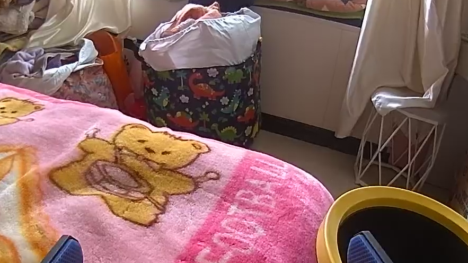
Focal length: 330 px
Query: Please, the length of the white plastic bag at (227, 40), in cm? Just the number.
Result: 51.0
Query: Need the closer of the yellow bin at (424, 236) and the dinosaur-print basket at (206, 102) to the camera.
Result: yellow bin
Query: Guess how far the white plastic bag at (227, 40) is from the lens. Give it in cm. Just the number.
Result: 120.4
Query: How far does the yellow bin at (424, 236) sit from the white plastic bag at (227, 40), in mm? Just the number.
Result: 1016
